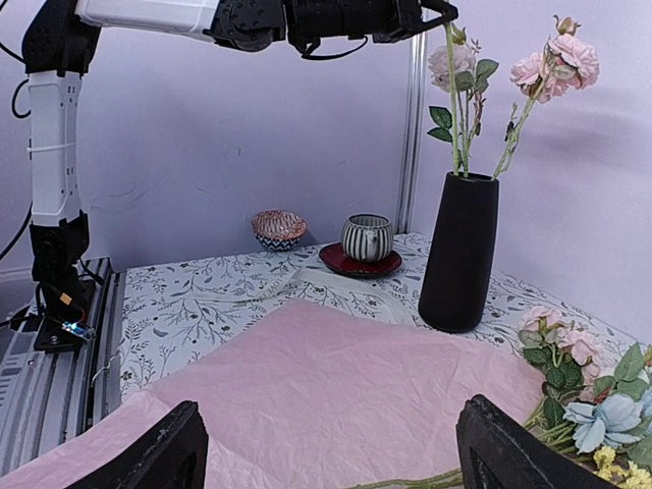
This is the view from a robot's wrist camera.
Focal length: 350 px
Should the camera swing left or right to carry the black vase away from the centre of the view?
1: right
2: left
2
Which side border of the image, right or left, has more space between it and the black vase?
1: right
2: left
2
